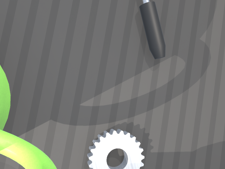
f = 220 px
Say whether the point at [129, 51] is located less than 12 cm from the camera that shot this.
No.
Find the distance between the gear seen at [114, 143] and the camera. Answer in cm. Round it.
13
the depth at the plug seen at [153, 29]? Answer in cm. Round it.
14
Camera-to-point at [188, 90] range? Answer in cm. Round it.
16
Can you tell how far the point at [142, 127] is from the camera? Answer in cm. Round it.
15
